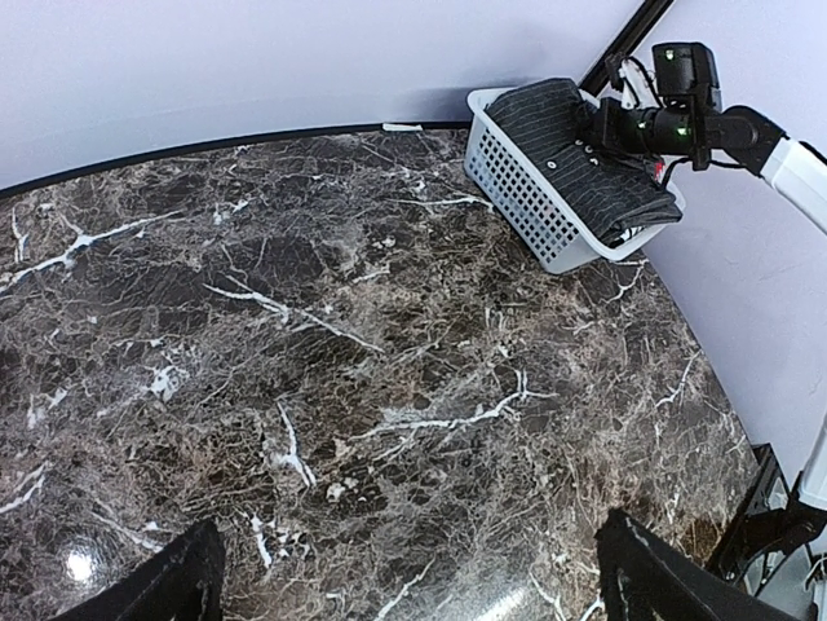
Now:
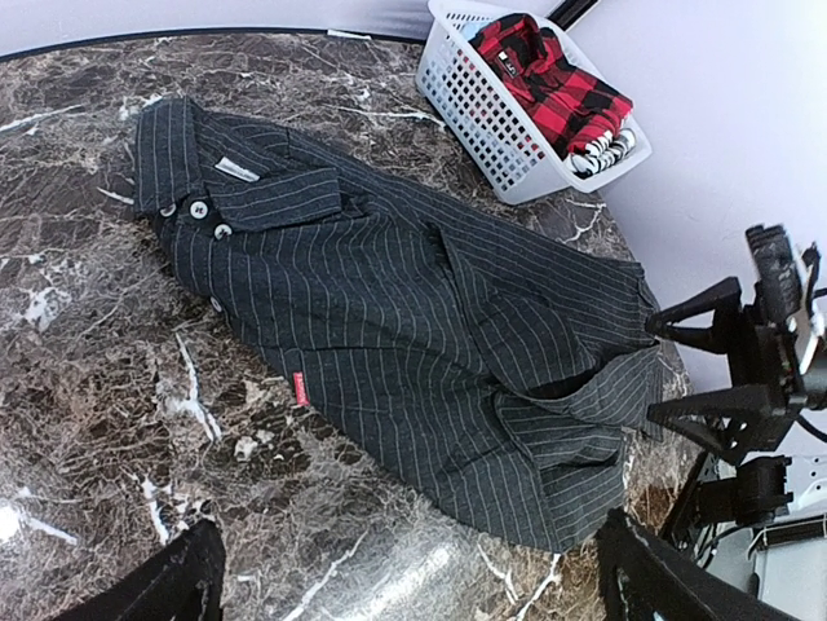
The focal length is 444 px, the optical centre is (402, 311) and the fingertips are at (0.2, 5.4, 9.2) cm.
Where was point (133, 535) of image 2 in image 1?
[242, 560]
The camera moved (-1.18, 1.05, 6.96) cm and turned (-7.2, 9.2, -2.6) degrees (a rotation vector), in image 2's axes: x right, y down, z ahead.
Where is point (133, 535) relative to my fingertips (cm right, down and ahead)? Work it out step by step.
Same point in image 1: (242, 560)
Lens distortion: too large to triangulate
Estimated depth: about 19.9 cm
Right of the camera: about -15.4 cm
Down from the camera: about 12.8 cm
Offset = (right, down, depth) - fingertips = (-15.4, 12.8, 19.9) - (0.2, 5.4, 9.2) = (-15.6, 7.4, 10.7) cm
If I closed now, would that point be between the fingertips? no
